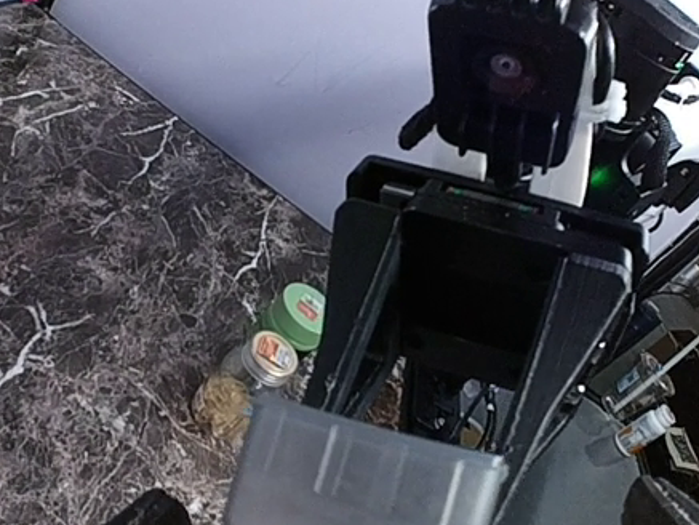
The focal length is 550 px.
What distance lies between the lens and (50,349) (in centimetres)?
36.8

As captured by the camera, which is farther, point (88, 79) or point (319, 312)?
point (88, 79)

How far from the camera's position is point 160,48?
726mm

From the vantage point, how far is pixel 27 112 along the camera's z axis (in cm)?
50.7

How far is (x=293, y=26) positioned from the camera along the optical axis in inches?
26.98

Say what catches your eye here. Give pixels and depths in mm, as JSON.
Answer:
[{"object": "bottle", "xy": [290, 317], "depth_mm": 407}, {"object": "jar", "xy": [229, 391], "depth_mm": 399}]

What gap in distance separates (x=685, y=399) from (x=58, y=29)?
12.095 ft

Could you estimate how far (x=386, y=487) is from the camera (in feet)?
0.231

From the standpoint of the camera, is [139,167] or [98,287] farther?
[139,167]

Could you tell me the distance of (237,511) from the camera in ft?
0.242

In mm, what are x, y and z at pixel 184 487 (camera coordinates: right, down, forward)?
(-122, 164, 367)

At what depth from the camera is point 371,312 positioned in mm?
148

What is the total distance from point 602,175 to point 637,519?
20.1 cm

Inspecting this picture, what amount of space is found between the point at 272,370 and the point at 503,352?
0.736 feet

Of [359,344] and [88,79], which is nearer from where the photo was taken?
[359,344]

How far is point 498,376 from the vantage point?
0.188 m

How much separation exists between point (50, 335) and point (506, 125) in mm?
374

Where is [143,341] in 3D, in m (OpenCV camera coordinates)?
(-0.172, 0.067, 0.433)
